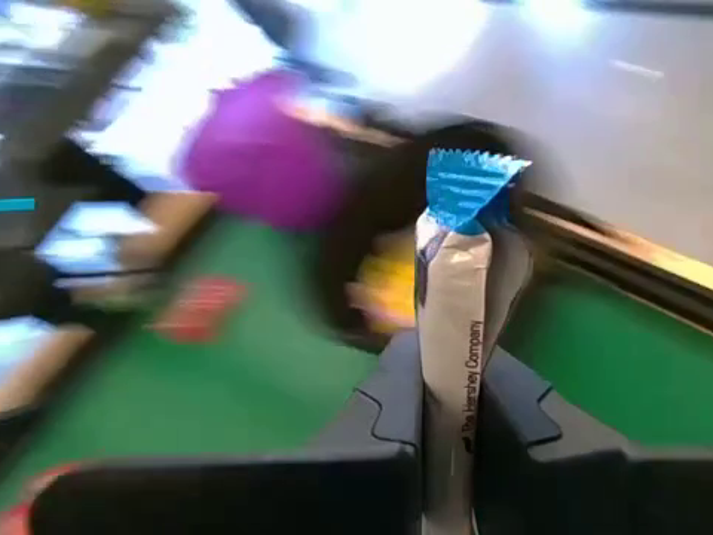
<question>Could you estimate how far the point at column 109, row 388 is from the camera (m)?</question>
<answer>About 0.624m from the camera.</answer>
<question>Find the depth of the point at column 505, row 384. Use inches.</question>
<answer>Close to 3.0in.</answer>
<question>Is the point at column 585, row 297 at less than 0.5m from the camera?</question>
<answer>yes</answer>
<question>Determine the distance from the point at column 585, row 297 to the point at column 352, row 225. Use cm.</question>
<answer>Looks like 19.0cm.</answer>
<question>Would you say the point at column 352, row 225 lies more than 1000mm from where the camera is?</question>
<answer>no</answer>
